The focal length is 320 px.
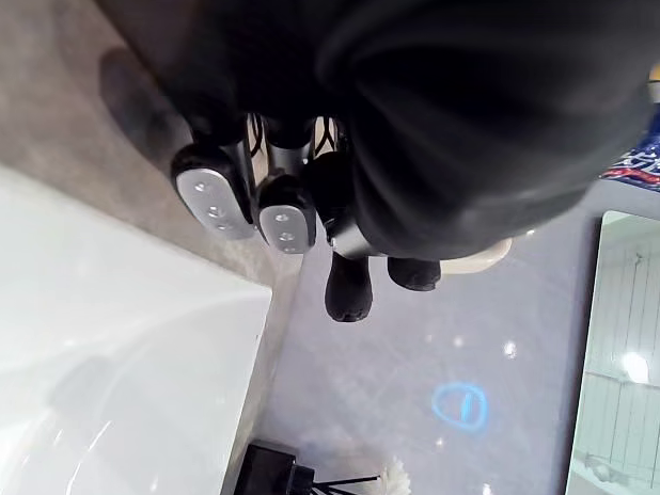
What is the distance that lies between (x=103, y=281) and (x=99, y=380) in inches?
2.90

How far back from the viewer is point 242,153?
0.093 m

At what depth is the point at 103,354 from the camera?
17.6 cm

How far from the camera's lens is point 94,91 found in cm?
8.7

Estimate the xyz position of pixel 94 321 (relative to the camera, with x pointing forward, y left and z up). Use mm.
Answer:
(163, 117, -37)

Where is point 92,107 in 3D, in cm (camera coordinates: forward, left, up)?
(8.9, 6.3, 3.7)

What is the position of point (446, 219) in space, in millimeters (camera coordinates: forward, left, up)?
(68, -25, 6)

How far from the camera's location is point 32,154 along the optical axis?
0.084 meters

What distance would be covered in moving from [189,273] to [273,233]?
9.6cm

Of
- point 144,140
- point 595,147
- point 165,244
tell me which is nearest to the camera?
point 595,147

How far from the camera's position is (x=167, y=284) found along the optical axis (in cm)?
17.0

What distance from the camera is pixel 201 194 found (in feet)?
0.300

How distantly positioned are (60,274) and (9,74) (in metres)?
0.078

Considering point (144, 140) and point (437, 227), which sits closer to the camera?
point (437, 227)

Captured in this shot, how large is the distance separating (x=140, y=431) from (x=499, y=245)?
0.218 metres

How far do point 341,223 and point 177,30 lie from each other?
5.9cm

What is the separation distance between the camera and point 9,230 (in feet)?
0.316

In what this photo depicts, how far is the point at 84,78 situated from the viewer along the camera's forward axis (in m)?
0.083

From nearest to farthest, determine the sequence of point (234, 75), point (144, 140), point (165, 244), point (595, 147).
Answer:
point (595, 147) < point (234, 75) < point (144, 140) < point (165, 244)

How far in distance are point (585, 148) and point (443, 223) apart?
27 millimetres

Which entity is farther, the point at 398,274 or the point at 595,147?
the point at 398,274

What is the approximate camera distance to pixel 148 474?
0.181 m
